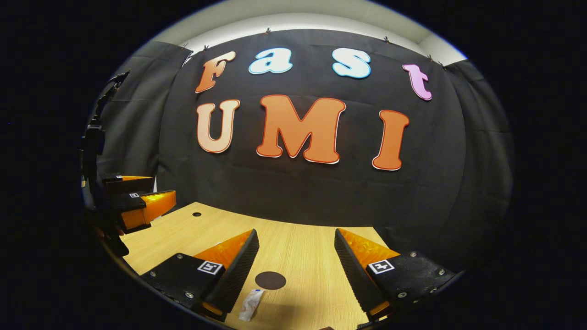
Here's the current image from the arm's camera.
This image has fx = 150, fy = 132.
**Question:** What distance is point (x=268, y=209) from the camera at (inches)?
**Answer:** 24.7 inches

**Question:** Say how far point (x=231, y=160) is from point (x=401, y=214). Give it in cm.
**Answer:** 80.0 centimeters

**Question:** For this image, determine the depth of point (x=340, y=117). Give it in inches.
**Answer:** 18.8 inches

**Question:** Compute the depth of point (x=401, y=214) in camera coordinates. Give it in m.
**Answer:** 0.533 meters

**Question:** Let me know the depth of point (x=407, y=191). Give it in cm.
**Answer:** 50.5 centimeters

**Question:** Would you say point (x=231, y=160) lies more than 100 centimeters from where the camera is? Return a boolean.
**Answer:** false

